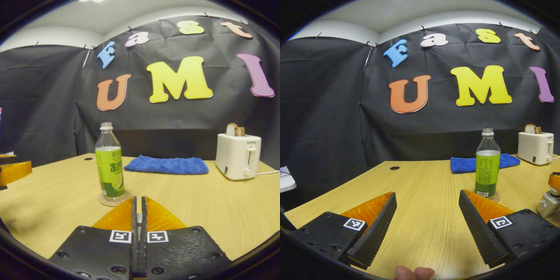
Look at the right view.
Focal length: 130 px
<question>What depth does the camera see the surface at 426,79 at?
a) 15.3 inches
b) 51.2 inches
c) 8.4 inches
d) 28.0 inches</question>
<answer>d</answer>
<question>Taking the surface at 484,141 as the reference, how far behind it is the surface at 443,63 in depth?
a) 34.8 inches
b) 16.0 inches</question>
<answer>b</answer>
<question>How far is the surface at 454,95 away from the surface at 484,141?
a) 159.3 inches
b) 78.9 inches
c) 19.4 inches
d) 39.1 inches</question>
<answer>c</answer>
